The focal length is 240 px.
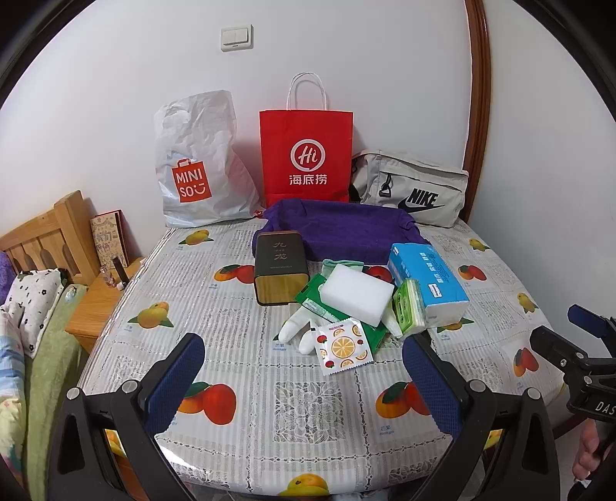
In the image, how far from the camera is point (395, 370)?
10.70 inches

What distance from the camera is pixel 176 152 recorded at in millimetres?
415

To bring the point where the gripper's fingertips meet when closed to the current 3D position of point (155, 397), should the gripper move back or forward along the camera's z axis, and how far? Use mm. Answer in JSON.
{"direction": "back", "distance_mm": 70}

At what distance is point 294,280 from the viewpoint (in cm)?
33.8

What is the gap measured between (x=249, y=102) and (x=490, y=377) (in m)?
0.807

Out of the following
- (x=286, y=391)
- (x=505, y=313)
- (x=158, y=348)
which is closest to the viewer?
(x=286, y=391)

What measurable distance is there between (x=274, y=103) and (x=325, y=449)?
2.444ft

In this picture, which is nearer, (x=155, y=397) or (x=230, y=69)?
(x=155, y=397)

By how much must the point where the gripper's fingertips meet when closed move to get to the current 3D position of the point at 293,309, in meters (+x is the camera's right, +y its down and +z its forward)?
(-0.016, 0.029, 0.228)

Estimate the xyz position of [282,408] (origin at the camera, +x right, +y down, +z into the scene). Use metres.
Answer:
(-0.025, 0.159, 0.234)

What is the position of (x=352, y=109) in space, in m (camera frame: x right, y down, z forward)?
(0.140, -0.463, 0.571)

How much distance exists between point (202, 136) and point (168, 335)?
1.299 feet

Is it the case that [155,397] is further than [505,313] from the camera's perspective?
No

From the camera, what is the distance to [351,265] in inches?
14.70

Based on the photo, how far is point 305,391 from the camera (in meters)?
0.252

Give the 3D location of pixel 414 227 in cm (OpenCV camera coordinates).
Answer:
(26.2, -9.4, 51.2)

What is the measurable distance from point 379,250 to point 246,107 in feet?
1.726

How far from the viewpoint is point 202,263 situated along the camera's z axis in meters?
0.447

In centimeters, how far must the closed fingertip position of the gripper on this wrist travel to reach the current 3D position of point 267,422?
16.8

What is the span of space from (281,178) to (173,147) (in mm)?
283

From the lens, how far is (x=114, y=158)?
0.543 meters

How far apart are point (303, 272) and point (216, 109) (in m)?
0.386

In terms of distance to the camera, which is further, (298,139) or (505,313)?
(298,139)

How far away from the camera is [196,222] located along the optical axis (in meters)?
0.549

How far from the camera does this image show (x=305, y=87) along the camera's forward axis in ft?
1.709

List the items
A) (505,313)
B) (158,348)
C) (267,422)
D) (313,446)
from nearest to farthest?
(313,446) → (267,422) → (158,348) → (505,313)

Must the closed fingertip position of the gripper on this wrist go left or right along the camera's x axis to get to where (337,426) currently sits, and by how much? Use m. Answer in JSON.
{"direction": "right", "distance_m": 0.037}
